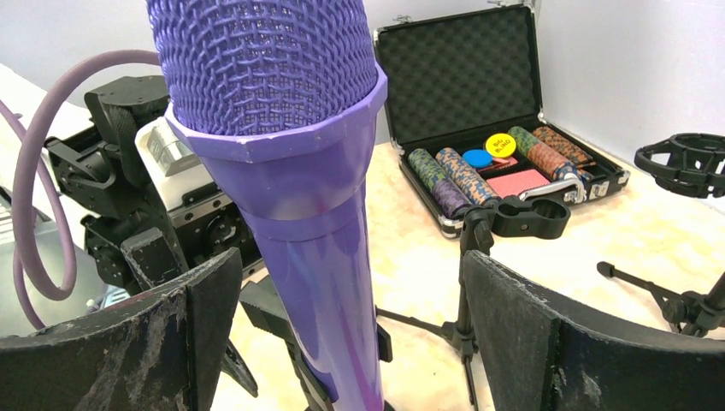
camera-to-spot at (x=94, y=272) distance (inches): 22
larger camera distance the spot at (x=47, y=228) or the spot at (x=421, y=359): spot at (x=47, y=228)
the spot at (x=138, y=290) z-depth (inches): 17
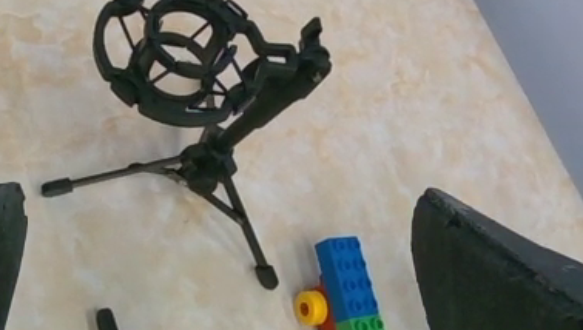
camera-to-spot at (x=247, y=208) distance (inches): 23
larger camera distance the spot at (x=540, y=31) or the spot at (x=176, y=230): spot at (x=540, y=31)
the spot at (x=258, y=212) z-depth (inches): 23
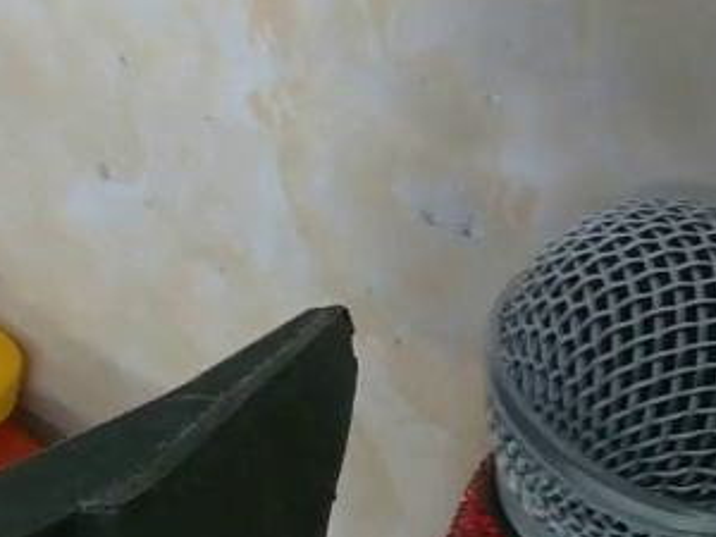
camera-to-spot at (x=101, y=84) distance (inches): 9
larger camera distance the spot at (x=662, y=1) or the spot at (x=397, y=137): spot at (x=397, y=137)
the spot at (x=619, y=75) z-depth (inches): 6
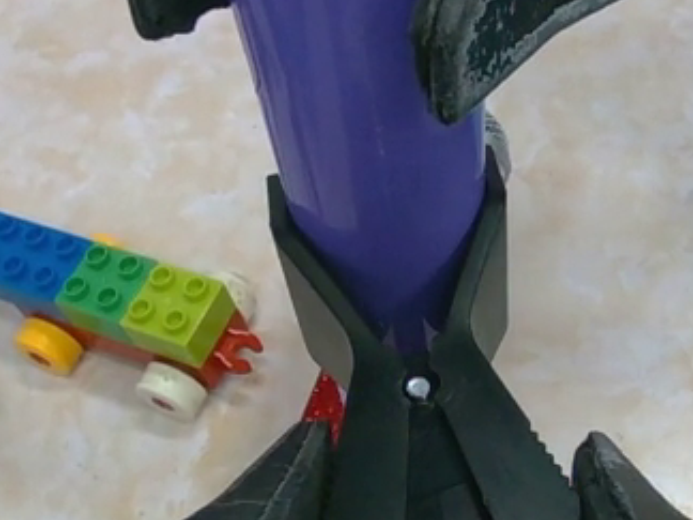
camera-to-spot at (x=105, y=315) distance (inches): 15
larger camera distance the spot at (x=394, y=337) or the spot at (x=24, y=105): spot at (x=24, y=105)
the spot at (x=75, y=125) z-depth (inches): 20
